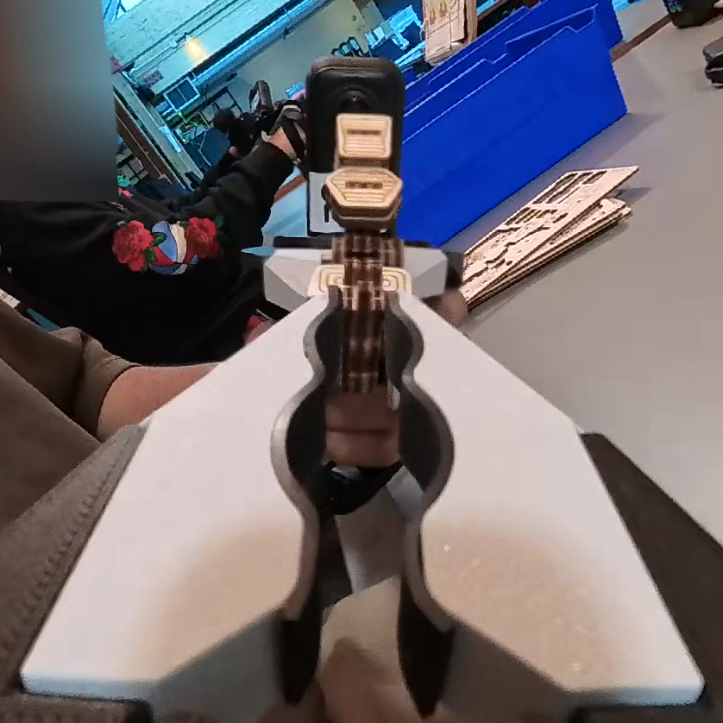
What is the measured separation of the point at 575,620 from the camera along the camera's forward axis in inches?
2.73

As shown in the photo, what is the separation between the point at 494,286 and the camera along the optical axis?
480 mm

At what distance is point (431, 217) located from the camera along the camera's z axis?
657 mm

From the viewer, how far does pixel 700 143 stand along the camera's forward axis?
50.1 centimetres

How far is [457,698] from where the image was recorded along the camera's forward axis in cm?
7.6
